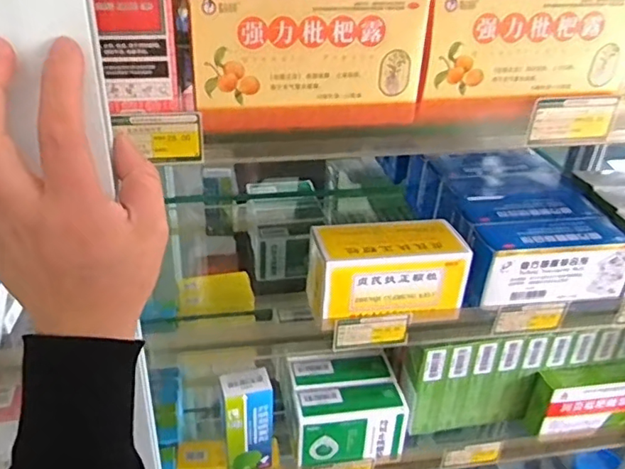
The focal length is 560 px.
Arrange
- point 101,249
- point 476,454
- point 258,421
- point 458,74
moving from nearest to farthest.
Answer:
point 101,249
point 458,74
point 258,421
point 476,454

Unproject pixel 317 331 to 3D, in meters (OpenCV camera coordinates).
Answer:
(0.004, 0.090, 0.520)

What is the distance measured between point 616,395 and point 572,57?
16.83 inches

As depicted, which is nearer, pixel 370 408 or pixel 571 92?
pixel 571 92

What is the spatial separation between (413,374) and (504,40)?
38.9 cm

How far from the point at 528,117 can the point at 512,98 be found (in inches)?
0.89

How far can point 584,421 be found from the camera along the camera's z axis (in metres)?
0.69

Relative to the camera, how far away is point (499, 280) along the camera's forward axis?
0.53 metres

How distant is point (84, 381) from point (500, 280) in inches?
14.95

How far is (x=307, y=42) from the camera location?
375 millimetres

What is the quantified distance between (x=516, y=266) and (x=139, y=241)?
0.36m

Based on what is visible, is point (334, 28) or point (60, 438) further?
point (334, 28)

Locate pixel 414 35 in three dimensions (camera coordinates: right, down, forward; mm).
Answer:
(69, -137, 388)

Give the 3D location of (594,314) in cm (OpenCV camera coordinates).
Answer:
(28.1, 8.0, 57.9)

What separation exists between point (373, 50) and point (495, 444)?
49.8cm

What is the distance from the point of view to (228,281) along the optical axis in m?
1.09

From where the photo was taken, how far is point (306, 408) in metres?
0.60

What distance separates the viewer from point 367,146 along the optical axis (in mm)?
432

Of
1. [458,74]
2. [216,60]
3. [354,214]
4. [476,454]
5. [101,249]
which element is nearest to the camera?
[101,249]

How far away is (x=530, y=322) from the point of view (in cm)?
56.3

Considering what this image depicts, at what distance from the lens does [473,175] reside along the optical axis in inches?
25.50

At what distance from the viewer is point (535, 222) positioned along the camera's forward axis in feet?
1.84

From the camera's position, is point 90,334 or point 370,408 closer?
point 90,334
